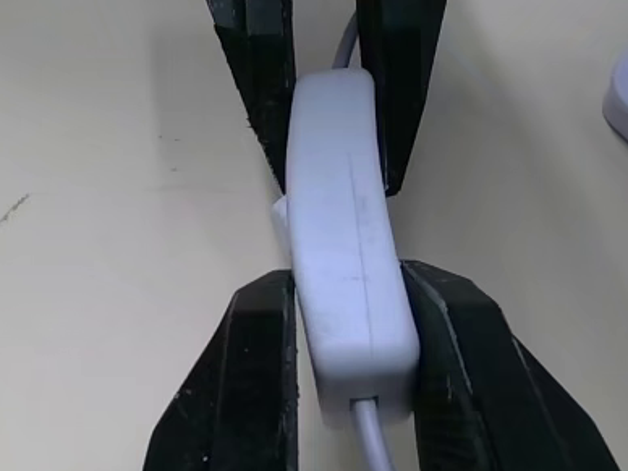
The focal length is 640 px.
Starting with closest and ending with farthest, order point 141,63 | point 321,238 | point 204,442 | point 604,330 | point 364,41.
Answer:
point 204,442
point 321,238
point 364,41
point 604,330
point 141,63

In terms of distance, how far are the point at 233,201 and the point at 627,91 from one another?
0.385 feet

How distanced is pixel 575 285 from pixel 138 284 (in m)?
0.11

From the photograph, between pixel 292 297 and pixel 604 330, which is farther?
pixel 604 330

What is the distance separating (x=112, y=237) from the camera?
6.37 inches

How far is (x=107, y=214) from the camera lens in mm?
165

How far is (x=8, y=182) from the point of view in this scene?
0.17 meters

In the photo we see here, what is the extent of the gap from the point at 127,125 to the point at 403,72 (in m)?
0.10

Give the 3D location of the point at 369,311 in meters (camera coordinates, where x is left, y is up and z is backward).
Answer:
(-0.007, -0.010, -0.083)

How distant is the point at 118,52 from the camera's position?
193 millimetres

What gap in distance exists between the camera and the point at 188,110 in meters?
0.18

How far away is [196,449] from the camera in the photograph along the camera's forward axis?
0.215 feet

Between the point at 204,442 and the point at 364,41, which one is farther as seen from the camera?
the point at 364,41

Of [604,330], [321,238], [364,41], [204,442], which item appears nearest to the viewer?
[204,442]

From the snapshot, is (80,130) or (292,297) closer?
(292,297)

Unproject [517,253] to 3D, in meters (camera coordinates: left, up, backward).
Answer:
(-0.053, -0.005, -0.170)

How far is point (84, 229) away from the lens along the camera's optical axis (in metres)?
0.16

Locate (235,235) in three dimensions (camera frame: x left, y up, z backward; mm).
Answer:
(20, 0, -165)

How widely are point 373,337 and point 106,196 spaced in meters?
0.11

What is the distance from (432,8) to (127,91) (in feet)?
0.35

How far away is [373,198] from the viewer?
0.320 ft

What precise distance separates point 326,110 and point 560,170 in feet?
0.34

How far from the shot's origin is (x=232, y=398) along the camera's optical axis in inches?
2.69
